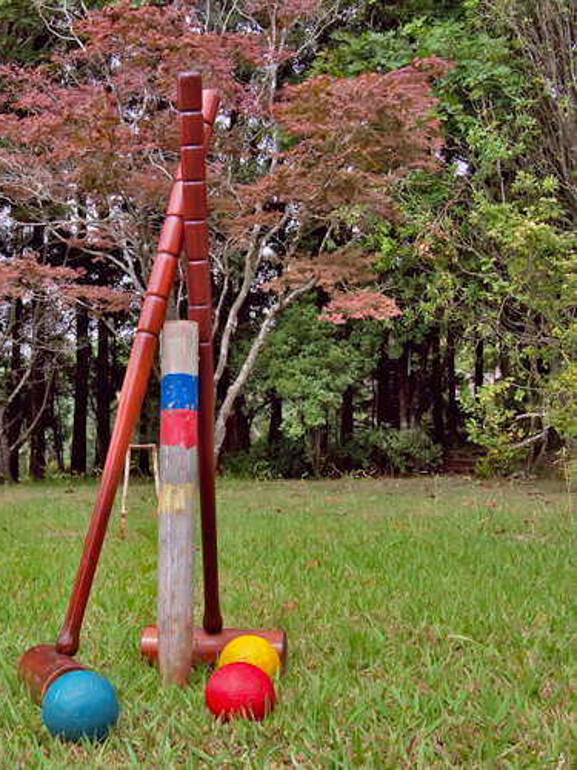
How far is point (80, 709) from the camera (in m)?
1.864
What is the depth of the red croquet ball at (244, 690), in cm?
197.4
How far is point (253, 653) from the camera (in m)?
2.264
